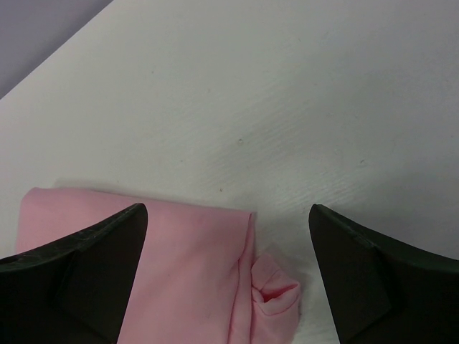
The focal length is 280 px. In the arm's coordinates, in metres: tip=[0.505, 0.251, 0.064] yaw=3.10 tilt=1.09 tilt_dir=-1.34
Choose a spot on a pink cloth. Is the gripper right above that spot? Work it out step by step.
Pink cloth: pixel (201, 292)
Spot straight below the gripper: (259, 209)
Offset right in the picture ~ -0.045 m
Offset up in the picture ~ -0.060 m
Picture right, in the arm's axes = (cos(yaw), sin(yaw)) = (cos(3.10), sin(3.10)) = (-0.999, 0.042)
Picture up, in the arm's axes = (-sin(yaw), cos(yaw)) = (-0.042, -0.999)
Move = offset right * picture right + offset up * picture up = -0.045 * (-0.999, 0.042) + (-0.060) * (-0.042, -0.999) = (0.047, 0.058) m
Goal = tip + move = (0.505, 0.251) + (0.047, 0.058) = (0.552, 0.309) m
Length of the move = sqrt(0.047**2 + 0.058**2) = 0.075 m
Lined up (within 0.02 m)? 0.075 >= 0.02, so no
